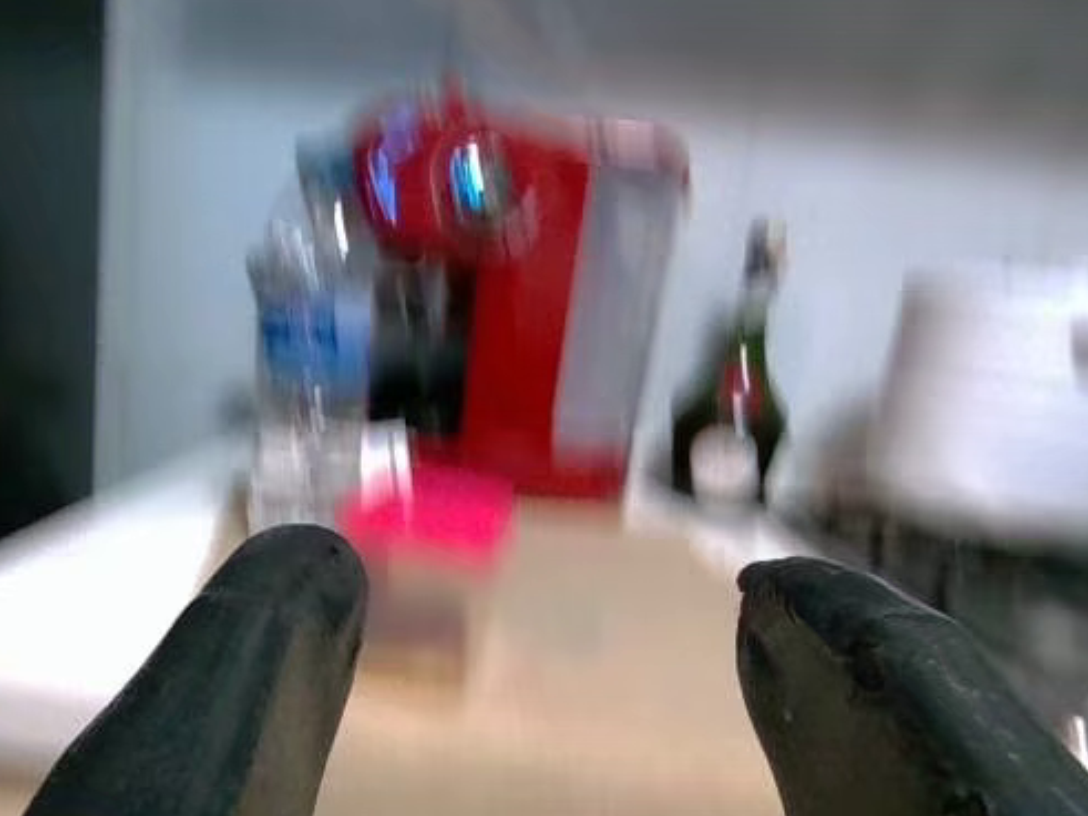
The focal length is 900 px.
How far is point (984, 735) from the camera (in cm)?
6.3
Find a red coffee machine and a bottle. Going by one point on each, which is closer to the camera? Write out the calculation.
Red coffee machine: pixel (544, 216), depth ≈ 61.6 cm
Bottle: pixel (730, 424), depth ≈ 75.8 cm
Depths: 61.6 < 75.8
Closer to the camera: red coffee machine
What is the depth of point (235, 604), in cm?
7.6
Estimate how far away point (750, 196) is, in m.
0.84
